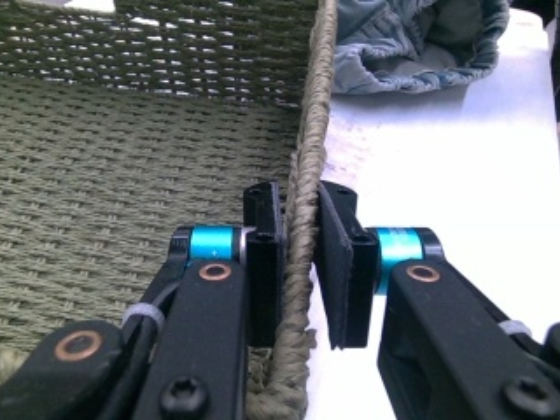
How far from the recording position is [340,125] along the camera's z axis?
324 mm

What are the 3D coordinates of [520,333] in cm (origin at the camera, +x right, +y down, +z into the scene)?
(3.9, 2.0, 6.4)

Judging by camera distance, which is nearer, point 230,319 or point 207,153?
point 230,319

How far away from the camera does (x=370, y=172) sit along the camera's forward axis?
0.939ft

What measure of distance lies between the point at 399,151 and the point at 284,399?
0.26m

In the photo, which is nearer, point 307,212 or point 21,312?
point 307,212

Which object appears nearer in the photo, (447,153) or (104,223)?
(104,223)

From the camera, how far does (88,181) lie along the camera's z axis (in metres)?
0.25

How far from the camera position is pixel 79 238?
22.3 cm

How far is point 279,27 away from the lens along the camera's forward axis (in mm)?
259

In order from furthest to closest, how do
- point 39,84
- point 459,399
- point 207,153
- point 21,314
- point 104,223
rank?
point 39,84, point 207,153, point 104,223, point 21,314, point 459,399

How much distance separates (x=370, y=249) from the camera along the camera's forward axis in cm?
7.9

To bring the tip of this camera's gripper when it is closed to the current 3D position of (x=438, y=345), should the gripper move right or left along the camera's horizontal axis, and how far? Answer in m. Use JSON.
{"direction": "right", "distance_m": 0.019}

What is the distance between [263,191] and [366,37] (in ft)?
0.96

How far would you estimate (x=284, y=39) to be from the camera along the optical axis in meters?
0.26

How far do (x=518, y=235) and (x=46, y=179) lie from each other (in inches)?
12.56

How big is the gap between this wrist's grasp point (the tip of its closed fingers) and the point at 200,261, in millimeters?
41

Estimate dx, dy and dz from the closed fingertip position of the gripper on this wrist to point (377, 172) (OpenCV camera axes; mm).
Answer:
(68, -35, 173)

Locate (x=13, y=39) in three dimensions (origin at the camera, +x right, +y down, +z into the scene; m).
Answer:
(-0.211, -0.135, 0.288)

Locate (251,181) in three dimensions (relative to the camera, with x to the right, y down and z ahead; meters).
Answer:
(-0.019, -0.019, 0.252)

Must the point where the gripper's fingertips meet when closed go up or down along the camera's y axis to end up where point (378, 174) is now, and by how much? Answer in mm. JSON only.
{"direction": "up", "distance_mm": 34}

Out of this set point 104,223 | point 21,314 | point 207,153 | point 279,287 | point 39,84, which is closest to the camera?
point 279,287

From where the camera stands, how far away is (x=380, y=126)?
0.33 meters

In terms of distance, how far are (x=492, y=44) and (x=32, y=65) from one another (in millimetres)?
399

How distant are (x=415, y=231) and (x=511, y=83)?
0.40 m

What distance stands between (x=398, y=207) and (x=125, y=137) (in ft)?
0.66

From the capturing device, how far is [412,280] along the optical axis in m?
0.07
